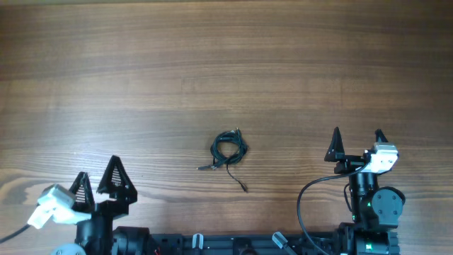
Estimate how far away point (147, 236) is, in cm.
71.0
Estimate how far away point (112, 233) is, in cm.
54.4
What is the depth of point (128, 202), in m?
0.563
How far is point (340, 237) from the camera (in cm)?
70.0
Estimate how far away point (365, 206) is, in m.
0.615
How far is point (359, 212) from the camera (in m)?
0.659
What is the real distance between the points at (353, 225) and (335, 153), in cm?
14.9
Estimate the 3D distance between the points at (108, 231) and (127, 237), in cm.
17.0
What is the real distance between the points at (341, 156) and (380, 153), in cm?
12.7
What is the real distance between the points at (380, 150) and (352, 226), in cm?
20.0
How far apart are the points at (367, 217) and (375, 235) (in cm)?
5.0
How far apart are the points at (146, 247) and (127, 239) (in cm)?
4.5
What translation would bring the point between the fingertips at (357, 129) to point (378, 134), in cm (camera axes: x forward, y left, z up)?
-0.3, -4.7, -1.3
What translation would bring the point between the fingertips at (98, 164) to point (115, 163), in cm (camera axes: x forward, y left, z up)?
-2.9, -4.2, 0.6
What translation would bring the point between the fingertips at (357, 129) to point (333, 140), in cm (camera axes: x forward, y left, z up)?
-0.5, 5.5, -2.6
